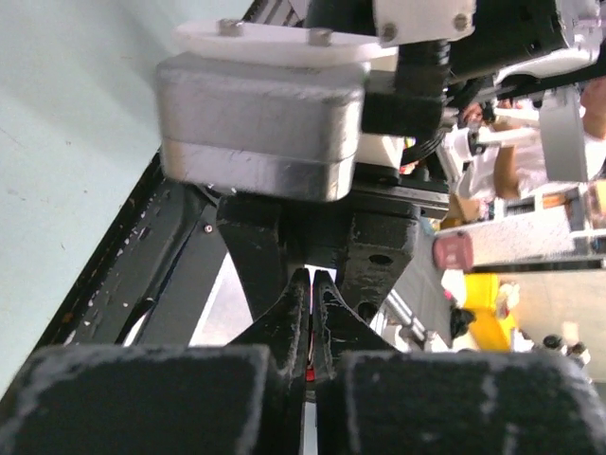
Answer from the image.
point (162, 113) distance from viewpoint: 82 millimeters.
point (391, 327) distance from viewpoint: 875 millimeters.
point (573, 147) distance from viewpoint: 888 millimeters.
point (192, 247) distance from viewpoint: 466 millimeters.
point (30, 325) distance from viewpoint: 332 millimeters.
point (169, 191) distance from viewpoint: 450 millimeters.
